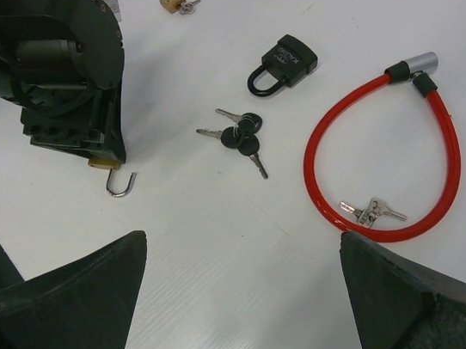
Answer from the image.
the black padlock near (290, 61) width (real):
5.2 cm
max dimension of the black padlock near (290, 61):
8.9 cm
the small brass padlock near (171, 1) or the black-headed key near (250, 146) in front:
the black-headed key
